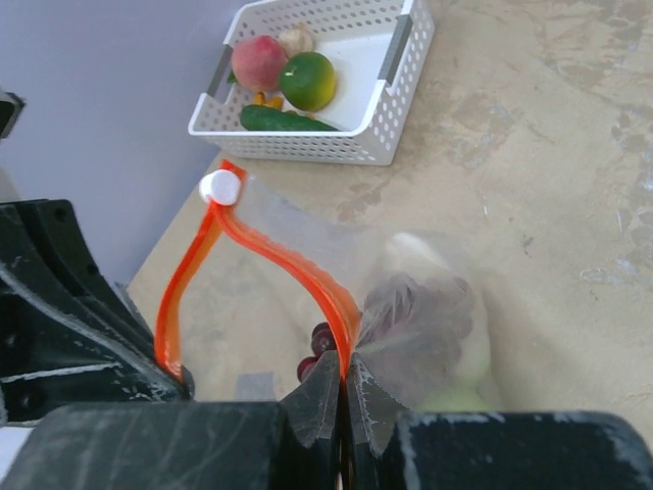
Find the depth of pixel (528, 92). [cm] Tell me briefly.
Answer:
From where the picture was taken, pixel (528, 92) is about 44.1 centimetres away.
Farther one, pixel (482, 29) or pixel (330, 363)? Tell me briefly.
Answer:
Comparing how far pixel (482, 29) and pixel (330, 363) are from the camera, the farther is pixel (482, 29).
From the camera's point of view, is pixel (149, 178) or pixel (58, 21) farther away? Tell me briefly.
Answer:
Seen from the camera, of pixel (58, 21) and pixel (149, 178) the further one is pixel (149, 178).
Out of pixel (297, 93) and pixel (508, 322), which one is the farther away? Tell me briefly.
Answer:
Of pixel (297, 93) and pixel (508, 322), the camera is farther from pixel (297, 93).
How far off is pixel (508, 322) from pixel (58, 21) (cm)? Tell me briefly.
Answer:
As the crow flies, pixel (58, 21) to pixel (508, 322) is 58.9 centimetres.
